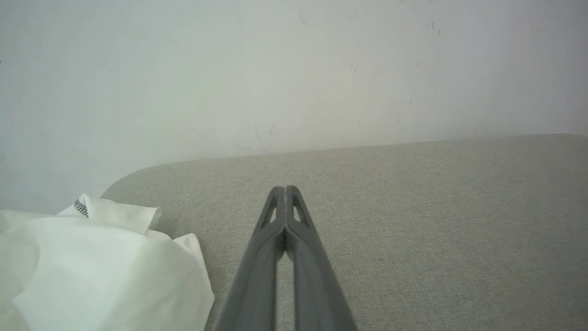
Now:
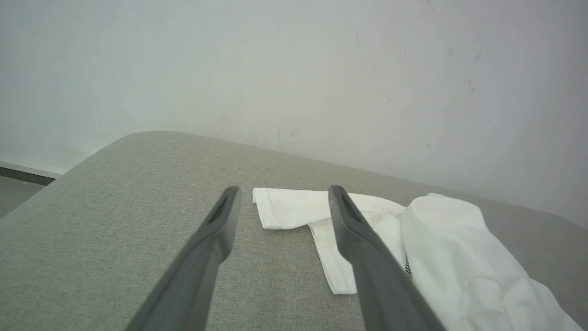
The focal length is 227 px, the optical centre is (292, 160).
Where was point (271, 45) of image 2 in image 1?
[220, 53]
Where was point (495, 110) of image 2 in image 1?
[469, 45]
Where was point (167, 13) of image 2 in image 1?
[112, 55]
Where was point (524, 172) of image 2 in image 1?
[519, 98]
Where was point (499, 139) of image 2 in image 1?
[482, 74]
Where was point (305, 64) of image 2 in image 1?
[260, 61]
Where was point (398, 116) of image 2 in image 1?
[371, 83]
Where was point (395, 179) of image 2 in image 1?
[378, 150]
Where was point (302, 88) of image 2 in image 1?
[265, 86]
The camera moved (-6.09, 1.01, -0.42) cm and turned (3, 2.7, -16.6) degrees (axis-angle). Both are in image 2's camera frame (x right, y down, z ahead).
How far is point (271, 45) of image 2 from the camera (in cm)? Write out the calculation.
Match in image 1: (220, 53)
Lens distortion: small
Corrected for the turn = (220, 53) rotated by (-3, -2.7, 16.6) degrees = (242, 49)
Shift in x = 242 - 271 = -29 px
Pixels from centre = 242 - 292 = -50 px
Depth = (focal length · move right - pixels from centre · move ahead) / shift = (227 · (-6.09) - (-50) · (-0.42)) / (-29) = (-1382.43 - 21) / (-29) = -1403.43 / (-29) = 48.4 cm
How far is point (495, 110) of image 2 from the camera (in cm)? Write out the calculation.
Match in image 1: (469, 45)
Lens distortion: too large to triangulate
Depth by eye ≈ 54.1 cm
